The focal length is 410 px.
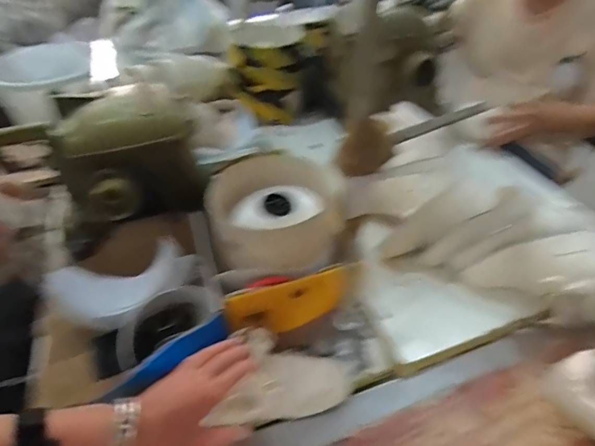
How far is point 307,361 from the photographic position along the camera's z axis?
0.58 metres

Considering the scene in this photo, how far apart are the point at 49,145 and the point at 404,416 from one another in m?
0.73

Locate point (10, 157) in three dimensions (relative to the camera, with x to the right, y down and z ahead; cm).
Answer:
(-48.8, -11.1, 69.8)

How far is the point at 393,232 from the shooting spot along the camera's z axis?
2.390ft

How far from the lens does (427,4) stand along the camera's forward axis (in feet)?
3.43

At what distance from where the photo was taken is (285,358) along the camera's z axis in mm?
568

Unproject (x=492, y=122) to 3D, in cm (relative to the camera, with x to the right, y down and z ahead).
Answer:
(47.7, -24.8, 100.6)

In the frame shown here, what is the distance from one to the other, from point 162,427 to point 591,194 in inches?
91.37

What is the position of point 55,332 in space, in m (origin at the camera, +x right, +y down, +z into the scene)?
(-0.395, 0.179, 0.670)

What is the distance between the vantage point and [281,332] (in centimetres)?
67.1

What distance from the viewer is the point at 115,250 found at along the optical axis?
2.416 feet

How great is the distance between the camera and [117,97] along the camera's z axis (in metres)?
0.74

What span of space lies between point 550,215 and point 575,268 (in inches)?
3.63

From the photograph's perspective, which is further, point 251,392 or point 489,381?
point 489,381

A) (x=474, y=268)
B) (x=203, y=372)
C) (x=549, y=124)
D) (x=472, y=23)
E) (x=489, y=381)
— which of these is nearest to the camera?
(x=203, y=372)

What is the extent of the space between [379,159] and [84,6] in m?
1.96

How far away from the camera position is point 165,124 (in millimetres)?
706

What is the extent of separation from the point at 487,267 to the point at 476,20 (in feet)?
3.42

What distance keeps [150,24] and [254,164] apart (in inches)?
40.35

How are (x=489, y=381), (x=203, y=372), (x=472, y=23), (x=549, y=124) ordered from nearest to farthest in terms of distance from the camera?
(x=203, y=372) < (x=489, y=381) < (x=549, y=124) < (x=472, y=23)

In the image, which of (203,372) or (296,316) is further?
(296,316)

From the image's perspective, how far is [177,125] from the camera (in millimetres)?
723

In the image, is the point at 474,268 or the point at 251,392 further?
the point at 474,268
